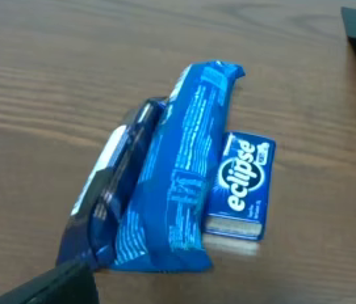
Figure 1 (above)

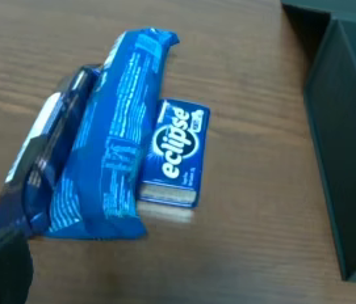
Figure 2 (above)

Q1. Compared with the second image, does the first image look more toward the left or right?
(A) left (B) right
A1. (A)

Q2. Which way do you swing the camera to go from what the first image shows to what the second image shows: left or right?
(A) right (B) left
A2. (A)

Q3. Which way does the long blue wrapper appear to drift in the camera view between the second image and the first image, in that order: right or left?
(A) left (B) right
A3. (B)

